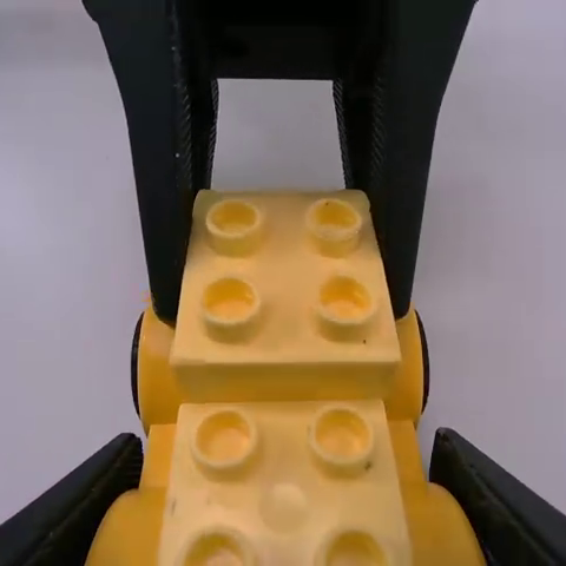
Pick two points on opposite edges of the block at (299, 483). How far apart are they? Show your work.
Physical size ≈ 3.1 cm
Endpoints: (169, 483), (397, 483)
Size in the image = 397 - 169 = 228 px
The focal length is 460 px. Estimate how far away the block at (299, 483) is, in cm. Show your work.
Depth = focal length · physical size / size in the image = 460 · 3.1 / 228 = 6.3 cm
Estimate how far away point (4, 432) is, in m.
0.11
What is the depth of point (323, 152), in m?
0.19
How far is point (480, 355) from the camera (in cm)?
12.5
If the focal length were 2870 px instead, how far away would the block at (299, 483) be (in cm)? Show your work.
Depth = focal length · physical size / size in the image = 2870 · 3.1 / 228 = 39.0 cm
